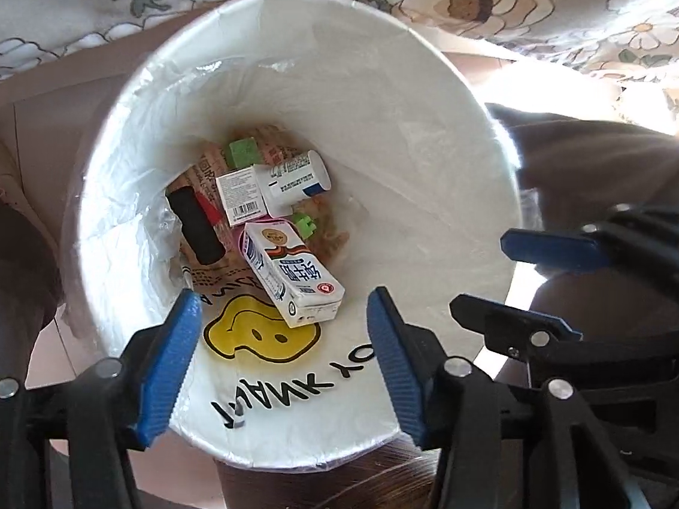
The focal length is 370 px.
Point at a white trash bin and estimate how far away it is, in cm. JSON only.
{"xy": [433, 144], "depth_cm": 23.3}
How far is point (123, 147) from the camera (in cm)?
14.8
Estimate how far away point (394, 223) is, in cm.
32.2
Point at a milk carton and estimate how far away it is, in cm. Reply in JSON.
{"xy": [296, 282], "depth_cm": 31.1}
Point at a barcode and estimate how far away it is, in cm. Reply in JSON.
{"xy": [240, 192], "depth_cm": 38.9}
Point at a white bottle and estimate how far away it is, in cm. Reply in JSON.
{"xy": [299, 180], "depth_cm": 37.8}
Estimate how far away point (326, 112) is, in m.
0.310
